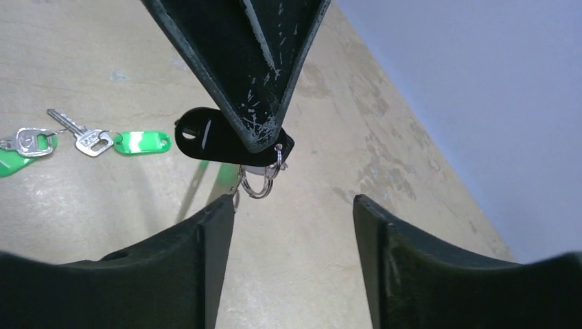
point [552, 199] depth from viewpoint: 20.6 inches
farther of point [438, 99] and point [17, 192]: point [438, 99]
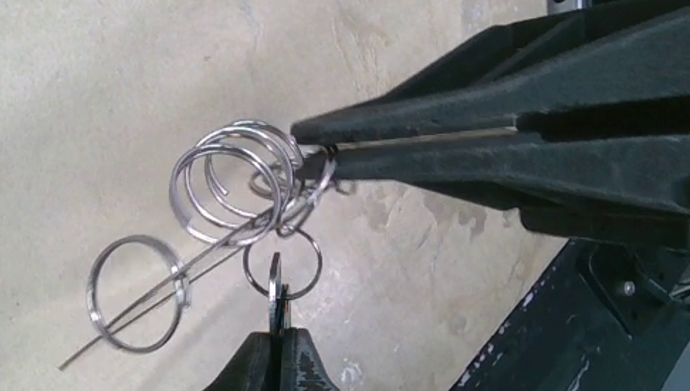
point [355, 314] depth from viewpoint: 12.8 inches
farther of point [562, 80] and point [178, 290]: point [178, 290]
